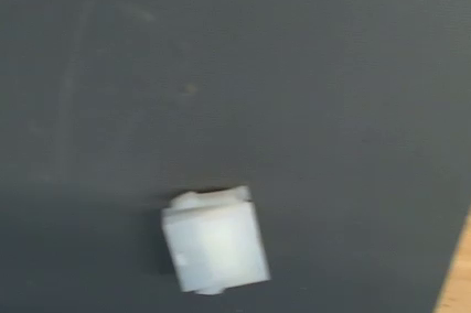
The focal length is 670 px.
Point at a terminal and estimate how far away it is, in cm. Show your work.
Pixel: (215, 240)
Endpoints: (201, 192), (226, 289)
Span in pixels = √((226 − 201)² + (289 − 192)²) = 100 px
Real span ≈ 2.8 cm
Distance = focal length × real span ÷ span in pixels = 670 × 2.8 ÷ 100 = 18.8 cm
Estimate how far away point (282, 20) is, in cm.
16.3
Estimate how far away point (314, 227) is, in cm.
19.0
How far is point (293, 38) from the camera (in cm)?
16.5
